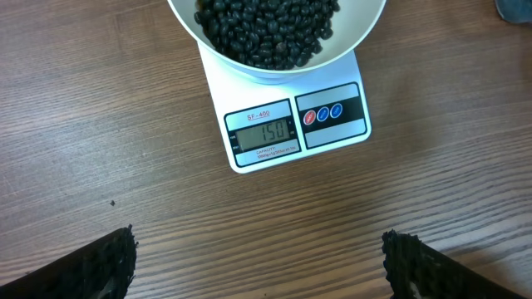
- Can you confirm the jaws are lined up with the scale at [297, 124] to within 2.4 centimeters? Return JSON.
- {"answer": false}
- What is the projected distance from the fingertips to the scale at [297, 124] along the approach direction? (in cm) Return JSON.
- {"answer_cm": 18.6}
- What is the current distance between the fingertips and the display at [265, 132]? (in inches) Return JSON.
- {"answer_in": 7.2}
